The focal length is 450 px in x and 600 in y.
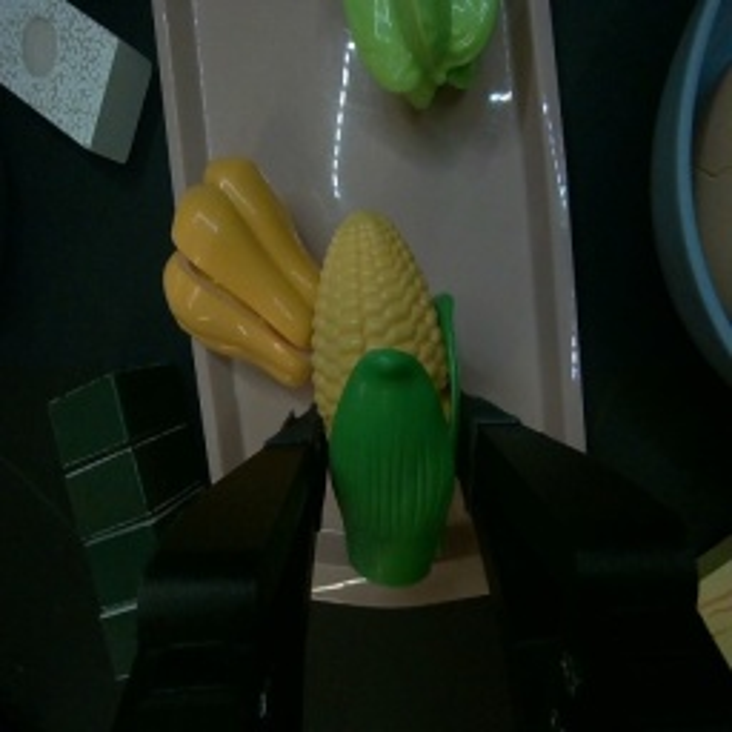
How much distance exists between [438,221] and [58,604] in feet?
0.787

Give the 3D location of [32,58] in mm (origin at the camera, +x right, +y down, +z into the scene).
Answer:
(-149, -102, 198)

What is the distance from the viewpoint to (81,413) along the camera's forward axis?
0.576 ft

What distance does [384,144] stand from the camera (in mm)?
180

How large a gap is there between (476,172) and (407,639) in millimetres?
147

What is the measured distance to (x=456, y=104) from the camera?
173 mm

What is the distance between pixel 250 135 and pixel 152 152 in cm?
5.0

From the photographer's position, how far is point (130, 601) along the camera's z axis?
6.81 inches

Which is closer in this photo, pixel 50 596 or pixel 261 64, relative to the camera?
pixel 261 64

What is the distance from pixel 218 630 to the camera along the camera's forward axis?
0.070m

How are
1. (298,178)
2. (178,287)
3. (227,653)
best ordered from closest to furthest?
(227,653)
(178,287)
(298,178)

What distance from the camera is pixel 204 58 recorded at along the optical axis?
196 millimetres

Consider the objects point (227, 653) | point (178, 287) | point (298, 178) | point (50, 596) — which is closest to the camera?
point (227, 653)

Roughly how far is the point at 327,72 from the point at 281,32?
0.081 feet

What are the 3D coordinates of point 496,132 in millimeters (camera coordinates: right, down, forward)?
(49, -66, 170)

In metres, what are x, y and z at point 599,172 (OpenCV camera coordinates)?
(0.089, -0.055, 0.171)

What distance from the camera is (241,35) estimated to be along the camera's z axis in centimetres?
19.1

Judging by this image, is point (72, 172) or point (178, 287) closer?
point (178, 287)

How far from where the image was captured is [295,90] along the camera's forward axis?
0.186 m

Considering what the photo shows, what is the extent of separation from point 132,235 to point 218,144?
0.178 feet

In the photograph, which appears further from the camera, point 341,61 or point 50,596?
point 50,596

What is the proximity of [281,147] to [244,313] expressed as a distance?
2.49 inches

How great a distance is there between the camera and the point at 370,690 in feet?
0.648
